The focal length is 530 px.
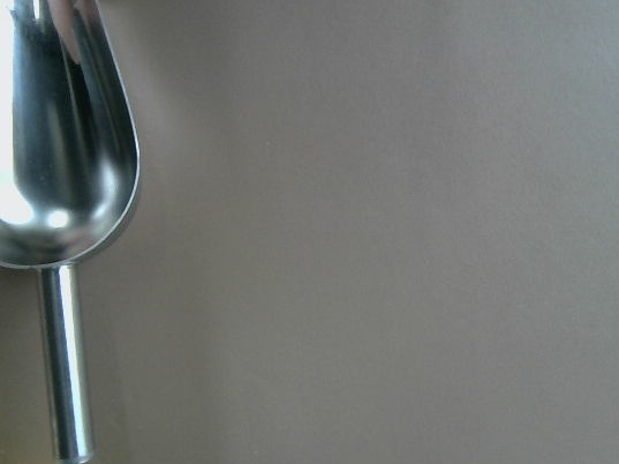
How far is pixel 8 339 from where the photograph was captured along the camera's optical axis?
0.996 ft

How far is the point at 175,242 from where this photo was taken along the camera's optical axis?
0.984 ft

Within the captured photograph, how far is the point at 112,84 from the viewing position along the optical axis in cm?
27.7

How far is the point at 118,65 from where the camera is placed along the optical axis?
11.43 inches

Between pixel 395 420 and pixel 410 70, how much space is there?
7.90 inches

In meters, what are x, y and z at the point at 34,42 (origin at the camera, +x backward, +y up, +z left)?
(-0.277, 0.098, 0.142)

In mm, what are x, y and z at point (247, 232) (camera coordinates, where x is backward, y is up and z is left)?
(-300, 0, 35)

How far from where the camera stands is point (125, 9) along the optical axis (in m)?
0.288

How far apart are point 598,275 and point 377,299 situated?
0.129 meters

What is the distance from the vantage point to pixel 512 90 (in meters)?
0.296

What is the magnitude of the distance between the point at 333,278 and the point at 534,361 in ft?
0.422

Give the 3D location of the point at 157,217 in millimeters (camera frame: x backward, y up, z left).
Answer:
(-298, 8, 85)

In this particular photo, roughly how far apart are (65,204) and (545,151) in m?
0.262

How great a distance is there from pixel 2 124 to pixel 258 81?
5.21 inches

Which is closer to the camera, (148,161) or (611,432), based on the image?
(148,161)

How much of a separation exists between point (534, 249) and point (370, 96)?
128 millimetres

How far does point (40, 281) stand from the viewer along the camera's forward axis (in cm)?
25.5

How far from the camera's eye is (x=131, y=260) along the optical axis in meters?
0.300

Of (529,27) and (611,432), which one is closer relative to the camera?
(529,27)

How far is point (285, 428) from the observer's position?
1.023 feet

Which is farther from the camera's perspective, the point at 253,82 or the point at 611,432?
the point at 611,432
